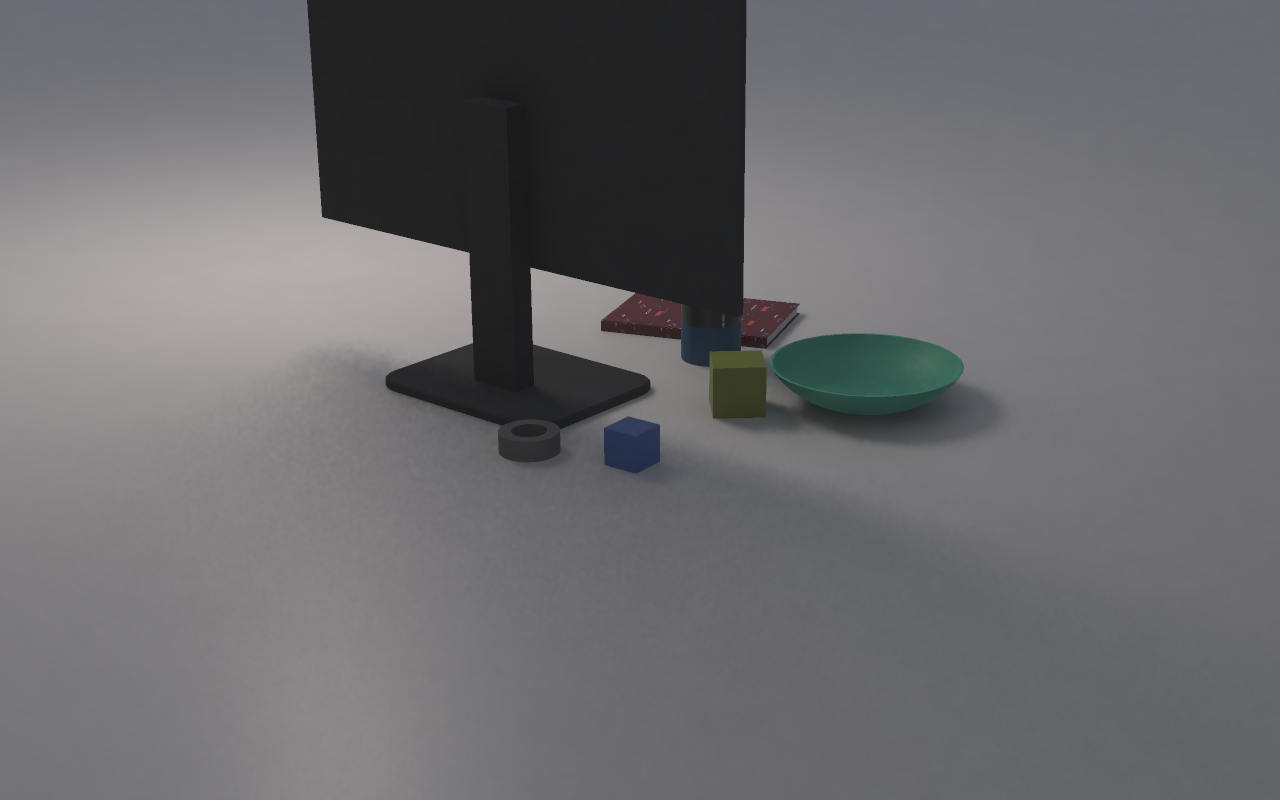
The roll of tape at pixel (529, 440) sits 5.3 ft from the camera.
